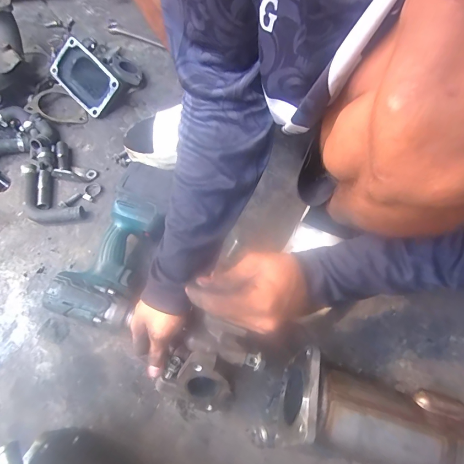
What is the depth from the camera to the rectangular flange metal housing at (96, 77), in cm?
72.7
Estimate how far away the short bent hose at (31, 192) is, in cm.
59.9
